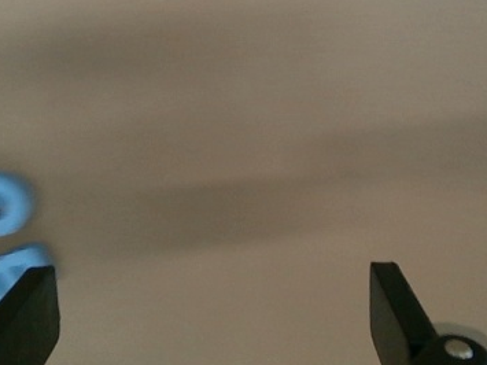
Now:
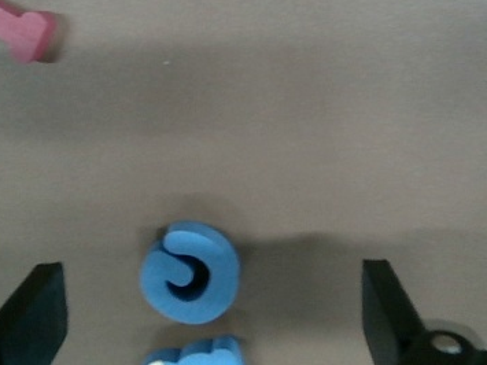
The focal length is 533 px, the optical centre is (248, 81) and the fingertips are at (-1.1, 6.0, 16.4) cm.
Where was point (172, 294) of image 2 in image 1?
out of view
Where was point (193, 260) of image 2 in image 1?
out of view
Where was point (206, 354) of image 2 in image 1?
[13, 254]
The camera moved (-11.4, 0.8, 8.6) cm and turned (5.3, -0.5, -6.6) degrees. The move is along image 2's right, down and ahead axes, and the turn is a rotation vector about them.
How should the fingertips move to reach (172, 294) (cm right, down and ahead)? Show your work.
Match in image 1: out of view, so can't triangulate
Depth by eye ≈ 17.3 cm
Right of the camera = (x - centre x) · depth / focal length = (172 - 248) · 17.3 / 533 = -2.5 cm
Down from the camera = (y - centre y) · depth / focal length = (294 - 81) · 17.3 / 533 = 6.9 cm
From the fingertips = (right, down, depth) - fingertips = (-2.5, 6.9, 17.3) - (-1.1, 6.0, 16.4) = (-1.4, 0.9, 0.9) cm
Between the fingers? maybe
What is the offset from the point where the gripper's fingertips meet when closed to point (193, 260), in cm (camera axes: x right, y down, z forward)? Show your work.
Match in image 1: out of view, so can't triangulate
Depth by eye ≈ 17.6 cm
Right of the camera = (x - centre x) · depth / focal length = (193 - 248) · 17.6 / 533 = -1.8 cm
Down from the camera = (y - centre y) · depth / focal length = (260 - 81) · 17.6 / 533 = 5.9 cm
From the fingertips = (right, down, depth) - fingertips = (-1.8, 5.9, 17.6) - (-1.1, 6.0, 16.4) = (-0.7, -0.1, 1.2) cm
Between the fingers? maybe
